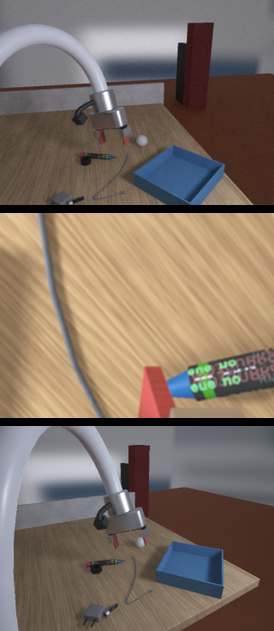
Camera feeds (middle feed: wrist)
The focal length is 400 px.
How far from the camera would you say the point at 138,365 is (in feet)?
0.71

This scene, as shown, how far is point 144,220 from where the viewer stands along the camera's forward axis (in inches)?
7.28

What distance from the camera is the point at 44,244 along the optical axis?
0.19 metres

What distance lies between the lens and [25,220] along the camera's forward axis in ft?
0.63

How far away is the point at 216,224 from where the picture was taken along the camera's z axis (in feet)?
0.60

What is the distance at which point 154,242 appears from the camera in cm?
18.8

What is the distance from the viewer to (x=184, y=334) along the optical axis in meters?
0.20

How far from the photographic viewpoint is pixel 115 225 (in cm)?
18.7

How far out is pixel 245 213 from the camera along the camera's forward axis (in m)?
0.18
